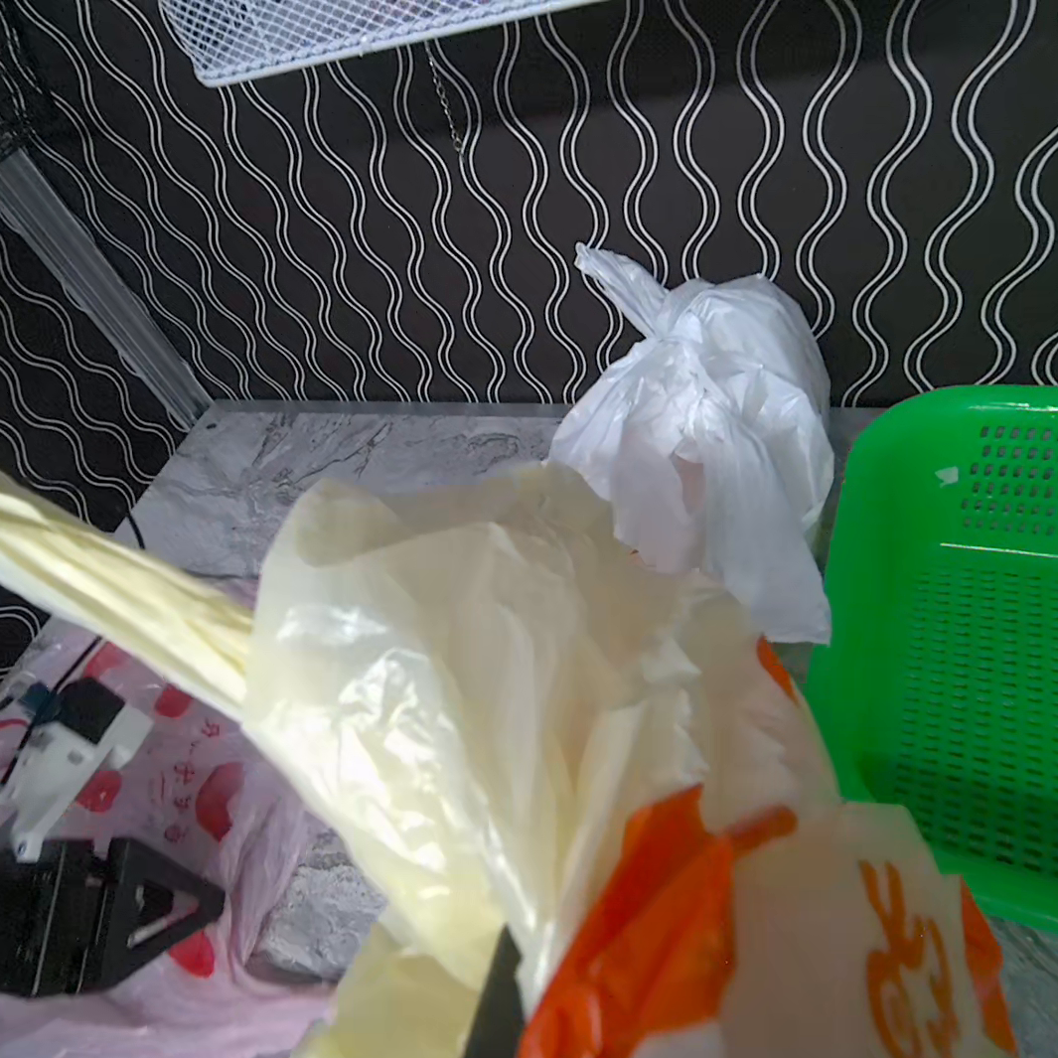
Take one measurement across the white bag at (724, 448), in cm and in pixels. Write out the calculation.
Physical size ≈ 15.4 cm
Edges: (559, 427), (833, 463)
Size in the image = √((833 − 559)² + (463 − 427)²) = 276 px
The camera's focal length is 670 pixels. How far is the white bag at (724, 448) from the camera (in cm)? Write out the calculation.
Distance from the camera = focal length × physical size / size in the image = 670 × 15.4 / 276 = 37.4 cm
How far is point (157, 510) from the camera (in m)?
0.690
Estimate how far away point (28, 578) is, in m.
0.124
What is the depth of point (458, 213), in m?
0.541
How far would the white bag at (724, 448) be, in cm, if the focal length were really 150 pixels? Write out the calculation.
Distance from the camera = focal length × physical size / size in the image = 150 × 15.4 / 276 = 8.4 cm
